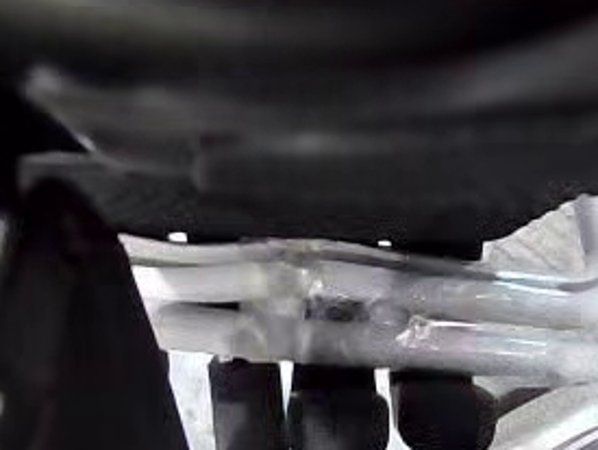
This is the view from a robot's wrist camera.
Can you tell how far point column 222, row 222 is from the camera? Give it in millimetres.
74 mm
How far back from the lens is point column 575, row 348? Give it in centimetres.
11 cm
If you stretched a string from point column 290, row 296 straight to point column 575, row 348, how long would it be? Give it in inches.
2 in
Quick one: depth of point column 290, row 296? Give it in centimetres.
10 cm
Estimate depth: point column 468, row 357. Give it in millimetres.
104 mm
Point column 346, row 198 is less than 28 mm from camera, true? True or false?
False
